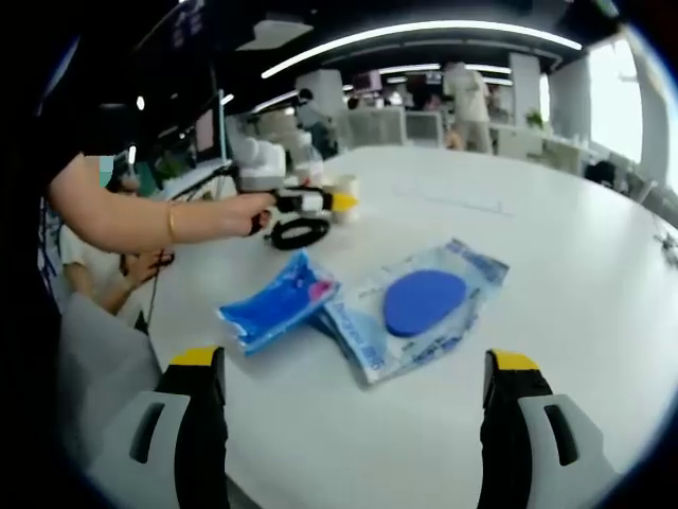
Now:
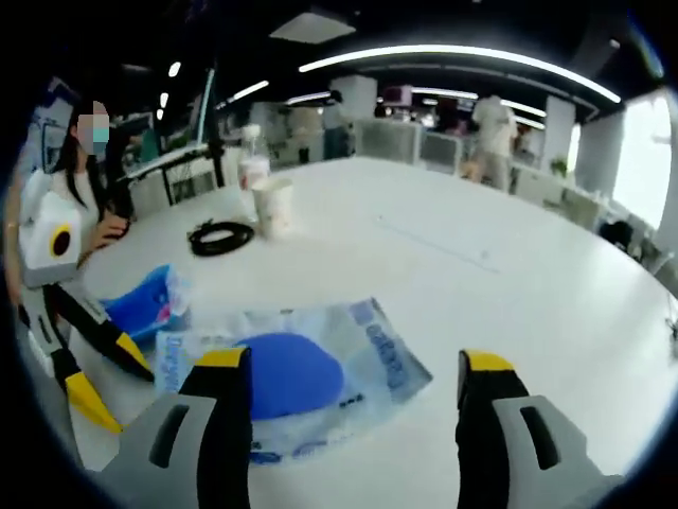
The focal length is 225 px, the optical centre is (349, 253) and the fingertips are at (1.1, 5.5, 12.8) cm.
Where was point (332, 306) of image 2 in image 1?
[435, 248]
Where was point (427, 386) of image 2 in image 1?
[507, 274]
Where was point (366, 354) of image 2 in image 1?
[468, 267]
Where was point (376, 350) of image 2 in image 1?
[472, 263]
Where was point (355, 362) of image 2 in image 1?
[465, 273]
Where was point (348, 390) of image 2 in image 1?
[469, 289]
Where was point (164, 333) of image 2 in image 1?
[329, 303]
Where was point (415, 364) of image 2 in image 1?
[497, 263]
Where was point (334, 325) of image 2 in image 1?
[442, 258]
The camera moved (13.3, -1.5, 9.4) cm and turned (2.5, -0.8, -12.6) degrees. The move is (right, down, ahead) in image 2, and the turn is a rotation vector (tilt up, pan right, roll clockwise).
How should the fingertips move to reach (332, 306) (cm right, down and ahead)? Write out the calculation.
Match in image 1: (435, 248)
Lens distortion: small
Without the rotation = (435, 248) rotated by (-2.5, 0.8, 12.6) degrees = (437, 277)
Disparity in x = 437 - 332 = 105 px
Pixels from centre = 437 - 349 = 88 px
Depth = (focal length * move right - pixels from centre * move ahead) / disparity = (225 * 13.3 - 88 * 9.4) / 105 = (2992.5 - 827.2) / 105 = 2165.3 / 105 = 20.6 cm
Right of the camera ≈ -1.6 cm
Down from the camera ≈ 5.0 cm
From the fingertips = (right, down, depth) - fingertips = (-1.6, 5.0, 20.6) - (1.1, 5.5, 12.8) = (-2.7, -0.5, 7.8) cm
Is that point where the fingertips would close? no
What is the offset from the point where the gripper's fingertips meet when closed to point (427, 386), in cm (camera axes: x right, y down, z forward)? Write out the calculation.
Match in image 1: (507, 274)
Lens distortion: too large to triangulate
Estimated depth ≈ 14.7 cm
Right of the camera ≈ 6.1 cm
Down from the camera ≈ 10.5 cm
From the fingertips = (right, down, depth) - fingertips = (6.1, 10.5, 14.7) - (1.1, 5.5, 12.8) = (5.0, 5.0, 1.9) cm
Is that point where the fingertips would close? no
